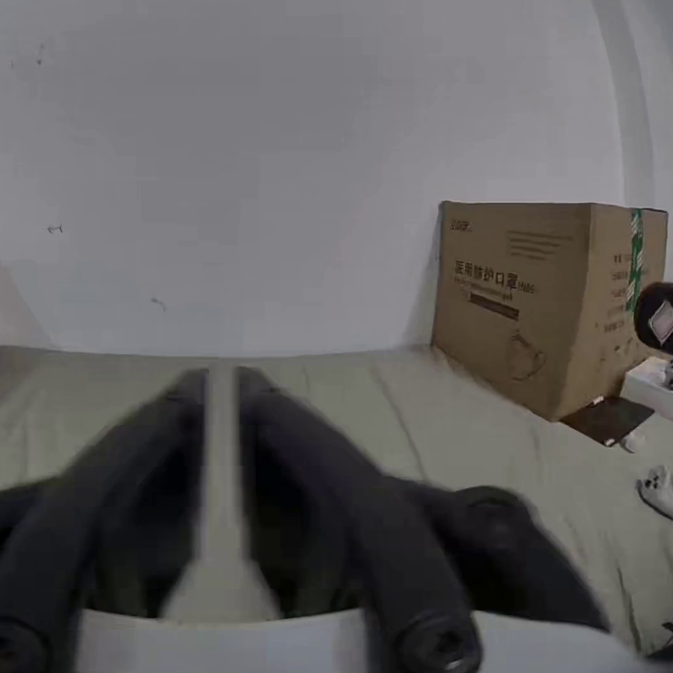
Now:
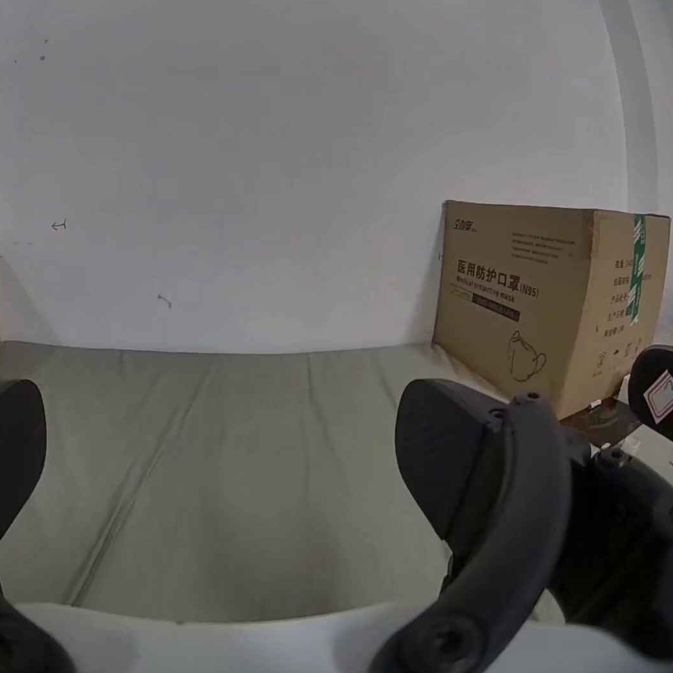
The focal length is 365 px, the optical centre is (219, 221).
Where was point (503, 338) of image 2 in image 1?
[502, 337]
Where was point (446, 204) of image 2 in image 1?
[443, 206]
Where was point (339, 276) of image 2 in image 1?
[335, 278]
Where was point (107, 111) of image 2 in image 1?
[102, 115]
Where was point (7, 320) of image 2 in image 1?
[2, 324]
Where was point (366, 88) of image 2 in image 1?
[360, 91]
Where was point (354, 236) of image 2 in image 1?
[350, 238]
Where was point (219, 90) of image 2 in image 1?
[214, 94]
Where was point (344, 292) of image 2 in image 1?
[341, 295]
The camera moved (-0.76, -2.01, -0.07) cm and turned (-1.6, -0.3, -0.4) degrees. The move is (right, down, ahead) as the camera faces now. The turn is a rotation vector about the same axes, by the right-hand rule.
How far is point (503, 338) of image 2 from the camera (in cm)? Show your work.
In image 1: (502, 337)
Lens distortion: too large to triangulate
Depth ≈ 75.4 cm
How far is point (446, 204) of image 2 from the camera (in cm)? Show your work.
In image 1: (443, 206)
Lens distortion: too large to triangulate
Depth ≈ 108.4 cm
